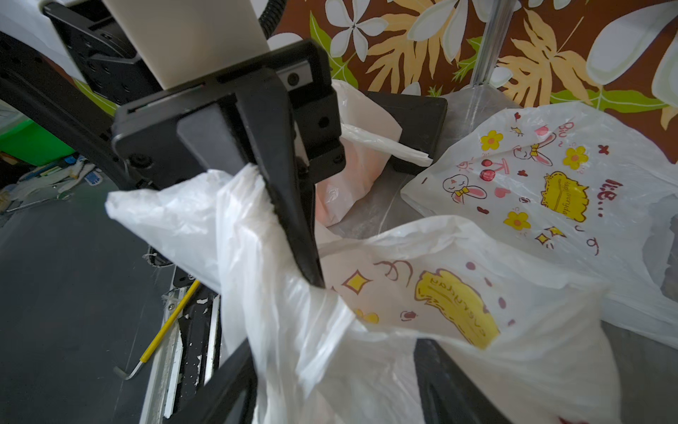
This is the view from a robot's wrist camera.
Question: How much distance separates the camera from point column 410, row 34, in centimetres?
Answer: 58.4 cm

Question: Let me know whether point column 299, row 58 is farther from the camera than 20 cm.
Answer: no

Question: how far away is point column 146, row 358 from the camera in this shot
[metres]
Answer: 0.337 m

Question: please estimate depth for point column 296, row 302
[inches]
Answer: 3.1 in

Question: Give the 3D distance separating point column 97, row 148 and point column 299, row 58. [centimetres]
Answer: 33.1 cm

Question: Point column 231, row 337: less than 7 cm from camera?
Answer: no

